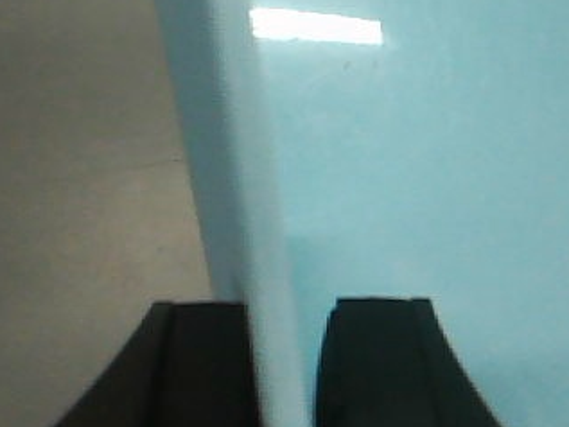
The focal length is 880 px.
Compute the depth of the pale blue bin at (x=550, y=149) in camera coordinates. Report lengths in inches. approx. 7.5 in
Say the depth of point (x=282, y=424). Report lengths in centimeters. approx. 8.9 cm
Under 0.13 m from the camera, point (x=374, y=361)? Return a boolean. true
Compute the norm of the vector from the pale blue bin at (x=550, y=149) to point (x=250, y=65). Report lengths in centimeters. approx. 10.1 cm
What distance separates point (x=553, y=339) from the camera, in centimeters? approx. 18.6 cm
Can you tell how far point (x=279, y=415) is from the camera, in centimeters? approx. 9.0 cm
